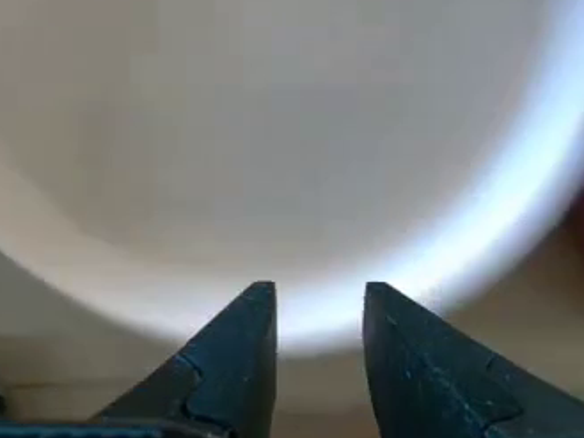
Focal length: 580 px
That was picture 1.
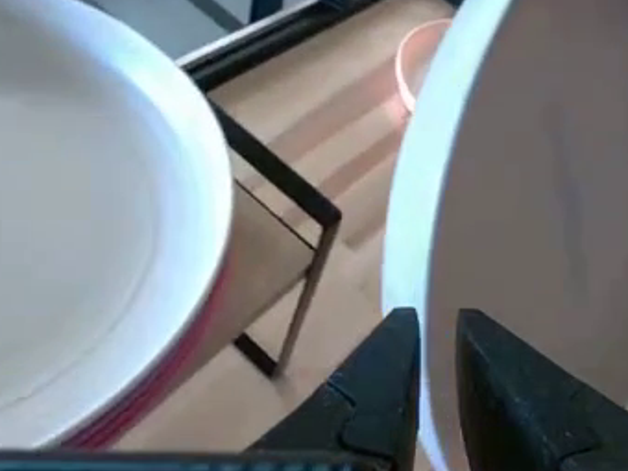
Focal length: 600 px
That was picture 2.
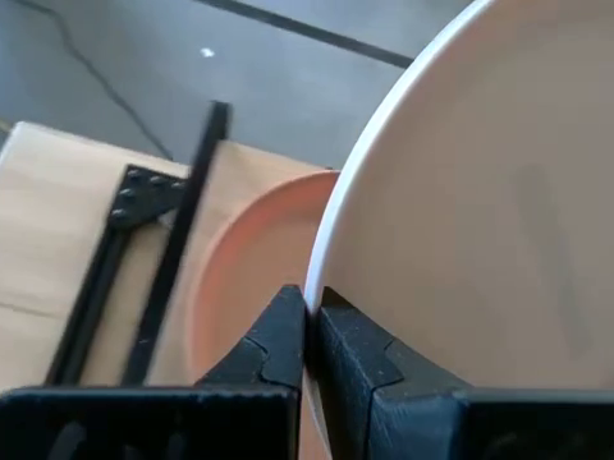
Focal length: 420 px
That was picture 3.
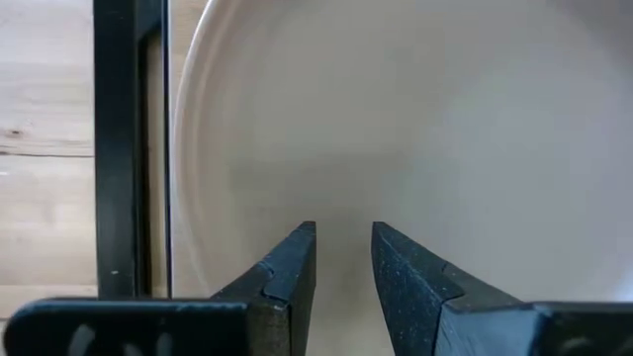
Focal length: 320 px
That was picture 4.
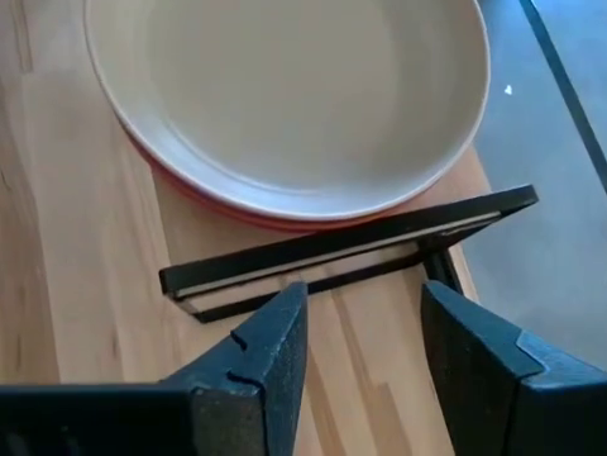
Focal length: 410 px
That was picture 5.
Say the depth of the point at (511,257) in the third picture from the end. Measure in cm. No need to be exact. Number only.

13

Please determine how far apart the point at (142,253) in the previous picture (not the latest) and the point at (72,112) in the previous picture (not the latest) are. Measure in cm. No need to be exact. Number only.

13

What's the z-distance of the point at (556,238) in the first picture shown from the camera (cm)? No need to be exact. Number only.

38

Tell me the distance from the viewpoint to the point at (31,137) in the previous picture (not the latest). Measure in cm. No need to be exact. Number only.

25

